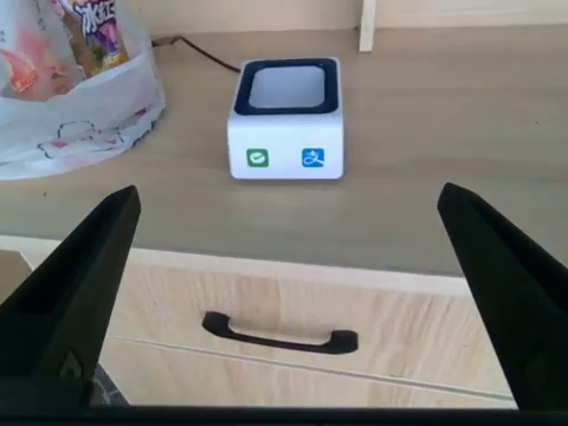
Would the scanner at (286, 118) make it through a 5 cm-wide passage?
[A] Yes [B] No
B

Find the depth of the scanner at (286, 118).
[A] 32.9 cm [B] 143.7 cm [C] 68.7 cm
A

